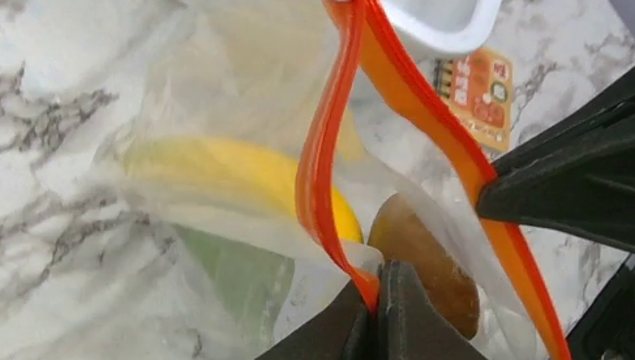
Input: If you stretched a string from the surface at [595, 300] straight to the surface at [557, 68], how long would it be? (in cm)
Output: Approximately 25 centimetres
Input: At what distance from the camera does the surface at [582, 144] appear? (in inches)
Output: Approximately 7 inches
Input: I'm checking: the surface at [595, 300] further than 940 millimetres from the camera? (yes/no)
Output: No
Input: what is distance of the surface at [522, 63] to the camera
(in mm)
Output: Approximately 569 millimetres
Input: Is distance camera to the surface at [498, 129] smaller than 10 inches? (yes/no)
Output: No
